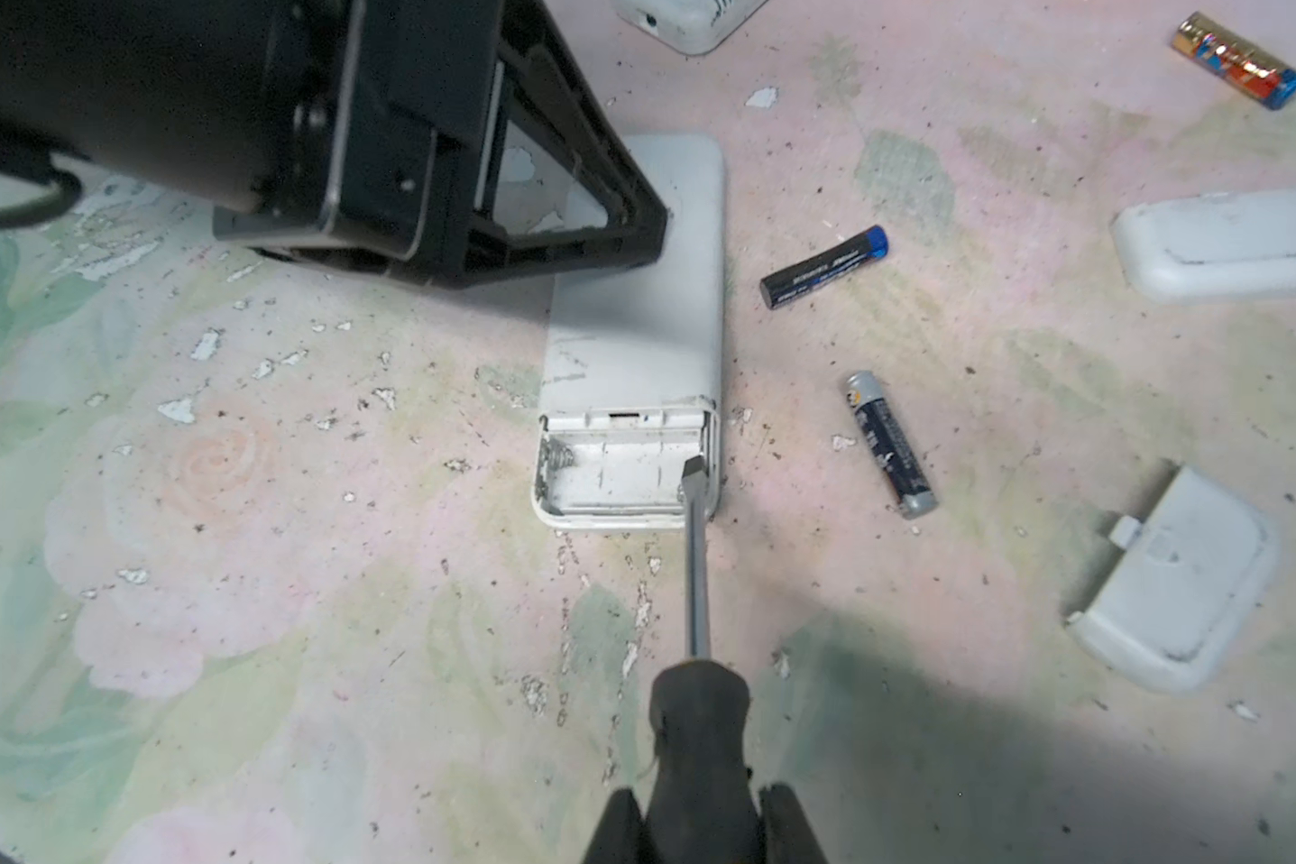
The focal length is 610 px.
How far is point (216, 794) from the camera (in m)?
0.168
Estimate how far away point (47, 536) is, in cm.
20.2
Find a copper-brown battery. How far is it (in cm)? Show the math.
Pixel: (1224, 51)
Endpoints: (1180, 25), (1293, 95)
Size in pixels = sqrt((1293 - 1180)^2 + (95 - 25)^2) = 133 px
Physical size ≈ 4.3 cm
Depth = focal length * physical size / size in pixels = 610 * 4.3 / 133 = 19.7 cm
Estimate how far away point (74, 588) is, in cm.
19.4
